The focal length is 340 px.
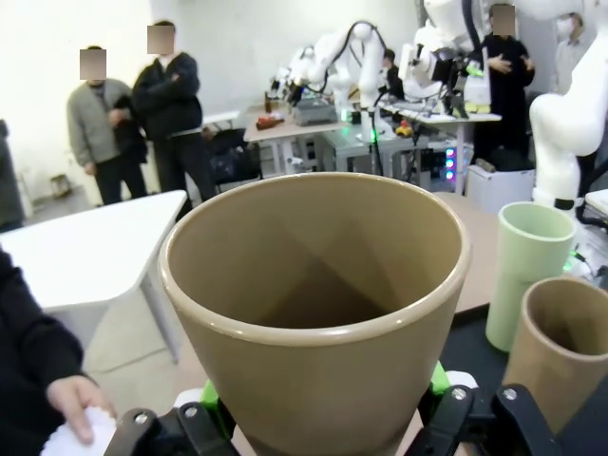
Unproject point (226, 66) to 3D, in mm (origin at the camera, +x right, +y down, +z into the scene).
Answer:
(-1063, -2318, 4331)

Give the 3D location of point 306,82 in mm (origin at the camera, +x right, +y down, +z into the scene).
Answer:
(17, -896, 1918)

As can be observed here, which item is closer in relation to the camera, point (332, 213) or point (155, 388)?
point (332, 213)

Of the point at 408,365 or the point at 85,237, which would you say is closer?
the point at 408,365

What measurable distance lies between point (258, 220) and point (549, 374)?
0.640ft

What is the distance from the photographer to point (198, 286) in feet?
0.342

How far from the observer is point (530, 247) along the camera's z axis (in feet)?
0.891

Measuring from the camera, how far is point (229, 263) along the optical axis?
119 millimetres

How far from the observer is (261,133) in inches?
72.15

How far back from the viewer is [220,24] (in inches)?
159.13

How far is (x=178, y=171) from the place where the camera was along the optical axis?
222.5cm

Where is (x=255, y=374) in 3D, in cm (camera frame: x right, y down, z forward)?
(-1.0, 2.9, 6.8)

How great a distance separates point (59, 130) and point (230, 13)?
2858 mm

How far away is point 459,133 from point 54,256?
2.216m

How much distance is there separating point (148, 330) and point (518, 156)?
2.520 meters

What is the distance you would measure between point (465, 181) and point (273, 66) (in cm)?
328.6

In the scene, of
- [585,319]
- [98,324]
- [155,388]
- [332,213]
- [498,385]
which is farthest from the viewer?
[98,324]

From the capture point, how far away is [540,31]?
2449 mm

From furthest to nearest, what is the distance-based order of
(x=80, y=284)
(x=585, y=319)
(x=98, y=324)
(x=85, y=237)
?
1. (x=98, y=324)
2. (x=85, y=237)
3. (x=80, y=284)
4. (x=585, y=319)

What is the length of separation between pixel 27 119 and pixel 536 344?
5521mm

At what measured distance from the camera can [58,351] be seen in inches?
11.77

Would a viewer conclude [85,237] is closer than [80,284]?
No

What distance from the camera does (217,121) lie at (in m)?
2.908
